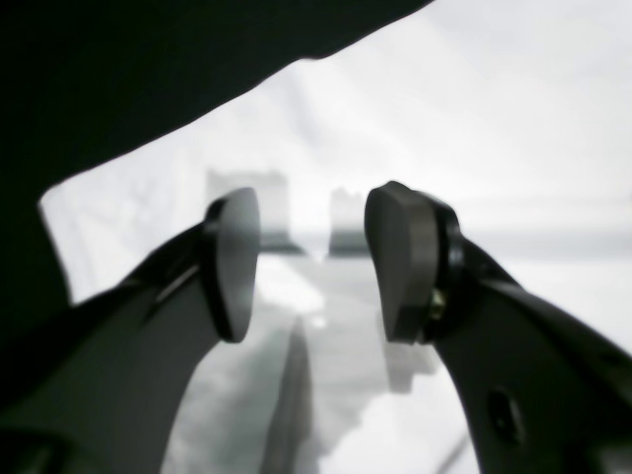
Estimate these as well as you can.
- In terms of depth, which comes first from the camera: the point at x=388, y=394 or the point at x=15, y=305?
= point at x=388, y=394
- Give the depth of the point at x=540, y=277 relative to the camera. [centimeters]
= 14.4
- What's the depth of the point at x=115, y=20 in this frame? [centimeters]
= 20.5
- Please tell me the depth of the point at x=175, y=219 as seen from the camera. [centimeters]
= 18.0
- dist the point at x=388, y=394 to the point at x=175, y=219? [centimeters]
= 12.9
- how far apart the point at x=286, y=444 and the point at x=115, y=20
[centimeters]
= 24.0
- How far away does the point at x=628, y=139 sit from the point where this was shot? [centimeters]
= 15.0
